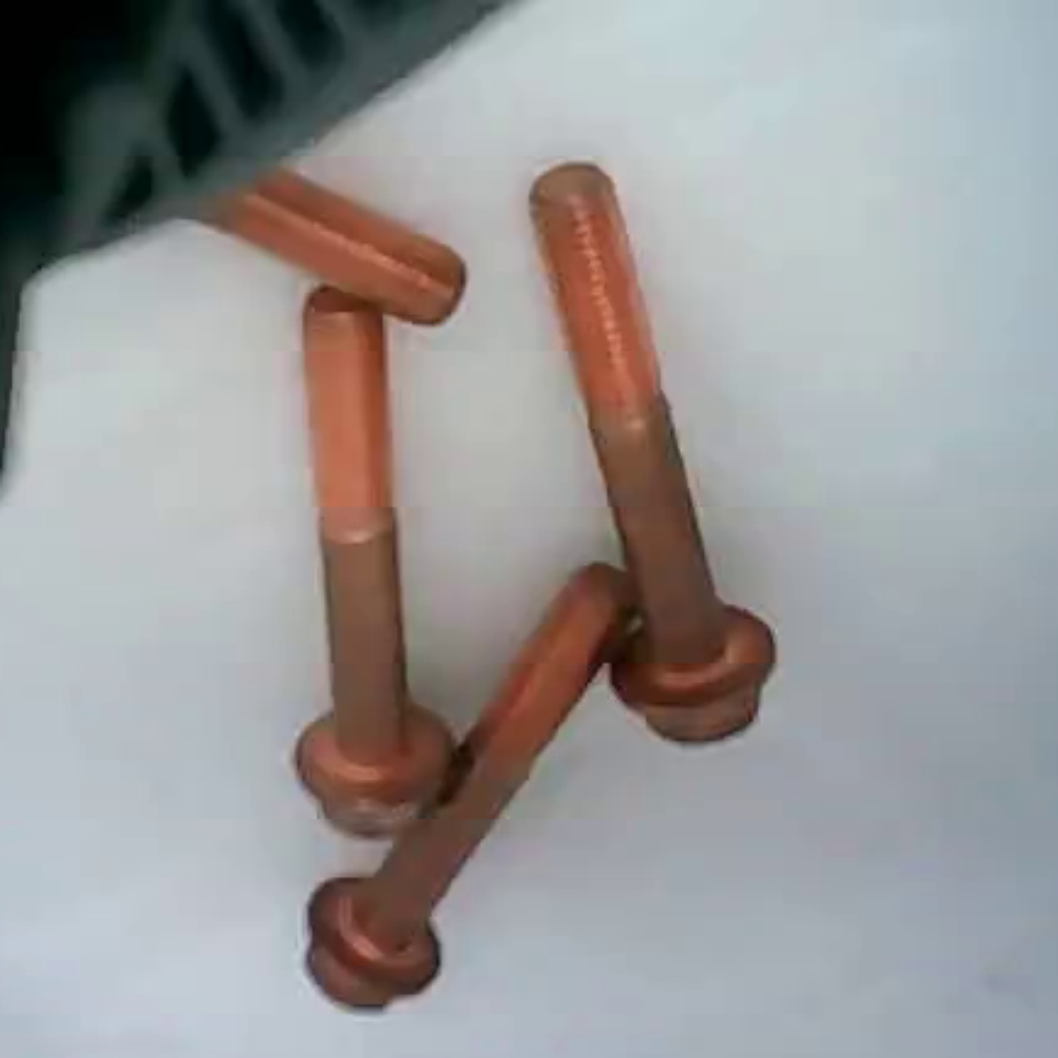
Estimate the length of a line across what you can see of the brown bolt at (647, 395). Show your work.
Actual size ≈ 7.1 cm
Edges: (610, 182), (707, 739)
Size in the image = sqrt((707 - 610)^2 + (739 - 182)^2) = 565 px
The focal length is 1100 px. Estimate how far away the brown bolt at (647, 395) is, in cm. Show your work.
Distance from the camera = focal length * actual size / size in the image = 1100 * 7.1 / 565 = 13.8 cm
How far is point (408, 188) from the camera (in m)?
0.140
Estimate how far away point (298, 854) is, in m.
0.166
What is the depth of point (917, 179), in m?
0.142
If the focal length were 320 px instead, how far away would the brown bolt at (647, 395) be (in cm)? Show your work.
Distance from the camera = focal length * actual size / size in the image = 320 * 7.1 / 565 = 4.0 cm
